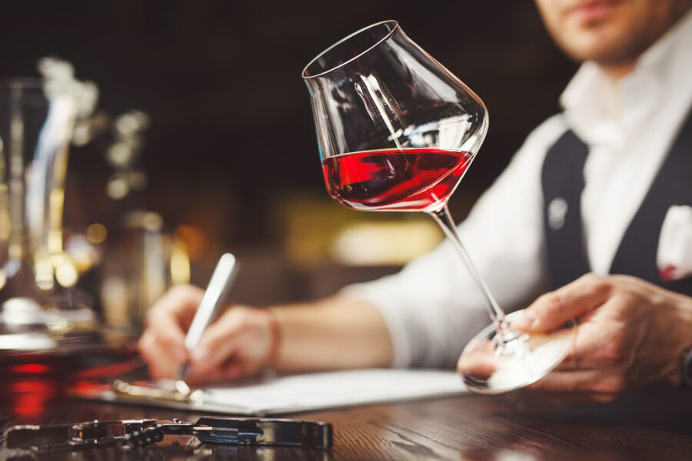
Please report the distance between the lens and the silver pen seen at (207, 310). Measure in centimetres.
78.2

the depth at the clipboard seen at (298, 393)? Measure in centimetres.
71.1

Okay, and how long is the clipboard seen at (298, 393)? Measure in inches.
11.6

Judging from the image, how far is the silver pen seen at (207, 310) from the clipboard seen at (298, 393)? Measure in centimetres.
12.0

